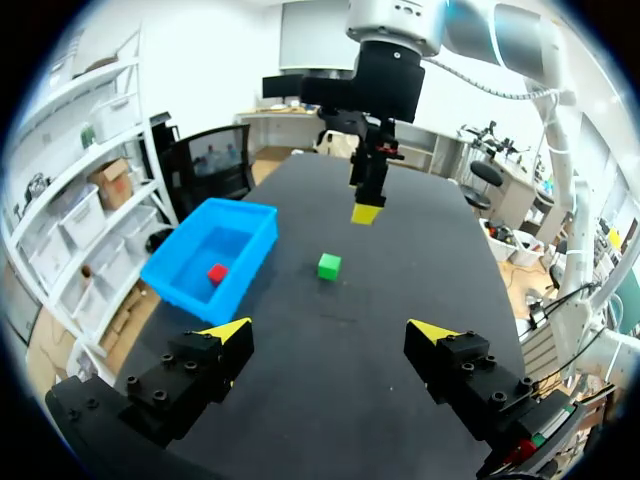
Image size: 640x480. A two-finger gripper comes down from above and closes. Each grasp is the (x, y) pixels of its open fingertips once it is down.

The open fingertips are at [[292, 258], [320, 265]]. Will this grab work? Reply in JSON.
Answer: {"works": false, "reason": "finger_hits_object"}

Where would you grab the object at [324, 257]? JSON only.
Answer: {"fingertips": [[314, 266], [343, 274]]}

